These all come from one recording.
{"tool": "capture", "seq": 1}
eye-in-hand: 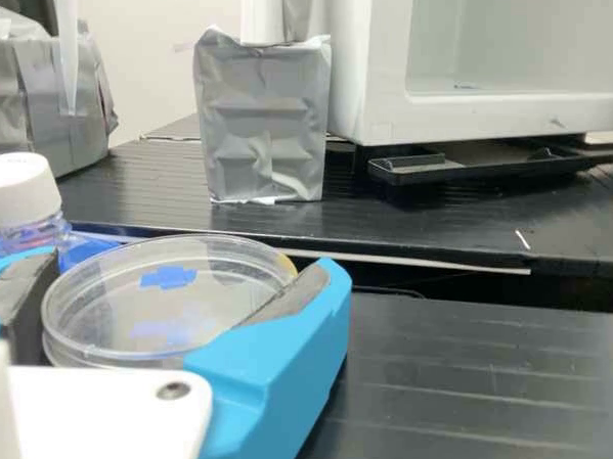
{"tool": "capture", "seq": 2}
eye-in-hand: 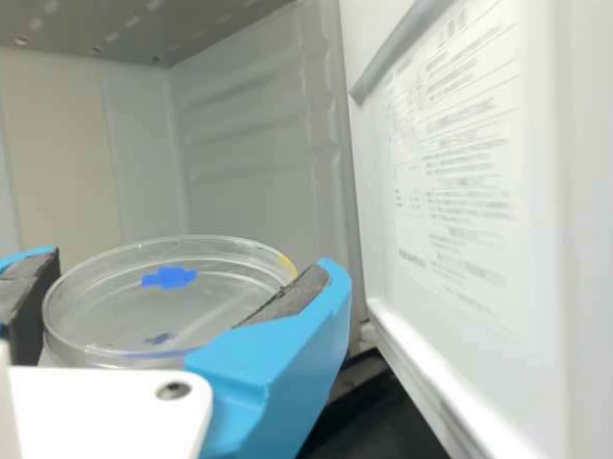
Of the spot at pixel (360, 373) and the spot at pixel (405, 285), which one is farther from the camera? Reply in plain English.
The spot at pixel (360, 373).
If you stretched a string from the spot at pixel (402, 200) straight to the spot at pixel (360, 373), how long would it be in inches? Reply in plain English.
Looks like 7.5 inches.
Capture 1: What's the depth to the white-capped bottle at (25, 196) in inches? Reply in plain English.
The camera is 9.3 inches from the white-capped bottle at (25, 196).
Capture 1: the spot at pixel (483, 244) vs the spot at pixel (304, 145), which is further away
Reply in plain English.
The farther one is the spot at pixel (304, 145).
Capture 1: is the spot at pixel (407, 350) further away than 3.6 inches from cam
Yes
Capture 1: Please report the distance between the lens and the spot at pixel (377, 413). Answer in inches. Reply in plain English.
Maybe 5.3 inches.
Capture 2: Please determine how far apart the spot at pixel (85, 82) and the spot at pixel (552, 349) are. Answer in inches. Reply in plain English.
It's about 20.0 inches.
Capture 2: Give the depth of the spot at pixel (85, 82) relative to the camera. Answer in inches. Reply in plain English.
It's 19.2 inches away.
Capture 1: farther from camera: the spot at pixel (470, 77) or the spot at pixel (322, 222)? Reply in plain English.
The spot at pixel (470, 77), I'd say.
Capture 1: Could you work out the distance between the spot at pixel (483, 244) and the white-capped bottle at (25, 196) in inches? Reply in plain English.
Best guess: 10.1 inches.
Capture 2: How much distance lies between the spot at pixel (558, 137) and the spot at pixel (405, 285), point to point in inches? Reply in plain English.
It's about 6.7 inches.
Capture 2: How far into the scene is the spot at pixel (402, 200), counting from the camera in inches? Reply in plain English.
Somewhere near 10.4 inches.
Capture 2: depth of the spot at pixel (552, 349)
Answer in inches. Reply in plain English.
That's 5.4 inches.
